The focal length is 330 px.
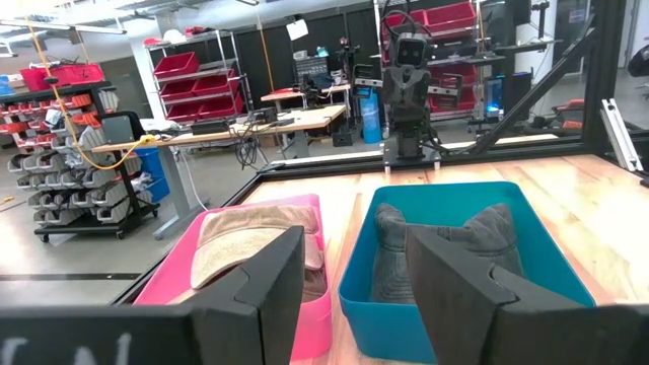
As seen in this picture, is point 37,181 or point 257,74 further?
point 257,74

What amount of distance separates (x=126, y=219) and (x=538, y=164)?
3.27 metres

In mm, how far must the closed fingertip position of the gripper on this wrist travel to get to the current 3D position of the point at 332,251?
377

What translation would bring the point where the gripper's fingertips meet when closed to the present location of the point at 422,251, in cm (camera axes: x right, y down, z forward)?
(1.6, -0.1, -1.9)

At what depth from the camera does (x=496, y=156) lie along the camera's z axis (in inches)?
28.00

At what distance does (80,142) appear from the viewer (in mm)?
2582

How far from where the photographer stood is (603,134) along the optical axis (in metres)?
0.64

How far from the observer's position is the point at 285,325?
7.8cm

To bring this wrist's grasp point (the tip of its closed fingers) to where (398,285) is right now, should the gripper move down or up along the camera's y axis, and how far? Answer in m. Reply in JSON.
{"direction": "down", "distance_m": 0.086}

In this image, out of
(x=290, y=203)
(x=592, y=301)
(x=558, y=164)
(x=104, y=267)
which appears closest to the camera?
(x=592, y=301)

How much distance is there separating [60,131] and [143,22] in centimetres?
274.4

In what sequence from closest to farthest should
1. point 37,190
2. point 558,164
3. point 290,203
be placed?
point 290,203 → point 558,164 → point 37,190

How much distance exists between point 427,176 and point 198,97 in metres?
4.14

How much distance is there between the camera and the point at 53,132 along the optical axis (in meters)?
2.60

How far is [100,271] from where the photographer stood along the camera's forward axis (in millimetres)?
2463

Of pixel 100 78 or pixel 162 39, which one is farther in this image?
pixel 162 39

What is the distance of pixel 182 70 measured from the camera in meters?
4.27

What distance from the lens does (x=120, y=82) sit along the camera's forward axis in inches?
178.94

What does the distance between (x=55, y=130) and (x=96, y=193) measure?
58.3 cm

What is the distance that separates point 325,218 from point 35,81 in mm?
2985

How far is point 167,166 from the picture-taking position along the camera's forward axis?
2.93 metres

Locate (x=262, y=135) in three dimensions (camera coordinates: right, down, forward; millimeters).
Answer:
(-439, -339, 2212)

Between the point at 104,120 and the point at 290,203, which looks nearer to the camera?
the point at 290,203

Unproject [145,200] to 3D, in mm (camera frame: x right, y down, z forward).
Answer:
(-1785, 143, 3205)

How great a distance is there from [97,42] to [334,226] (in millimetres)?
5392

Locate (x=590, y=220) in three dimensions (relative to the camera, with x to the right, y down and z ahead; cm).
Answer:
(36.0, 4.8, 44.4)

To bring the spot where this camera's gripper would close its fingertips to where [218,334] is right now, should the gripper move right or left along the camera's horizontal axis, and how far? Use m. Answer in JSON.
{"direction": "left", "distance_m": 0.024}
